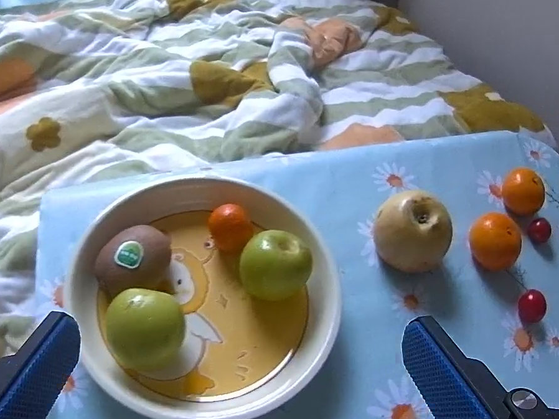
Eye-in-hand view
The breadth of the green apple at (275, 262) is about 0.051 meters.
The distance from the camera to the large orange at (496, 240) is 0.299 meters.
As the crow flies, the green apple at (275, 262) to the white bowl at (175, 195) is 0.112 meters.
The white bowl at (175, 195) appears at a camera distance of 0.320 meters.
